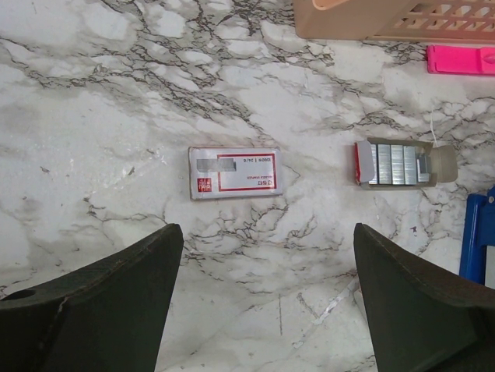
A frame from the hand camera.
In the real world, how wide is the white box at pixel (233, 172) (cm)? Reply in plain English.
I'd say 3.6 centimetres.
So how long's the white box at pixel (233, 172) (cm)? Reply in plain English.
I make the white box at pixel (233, 172) about 6.6 centimetres.
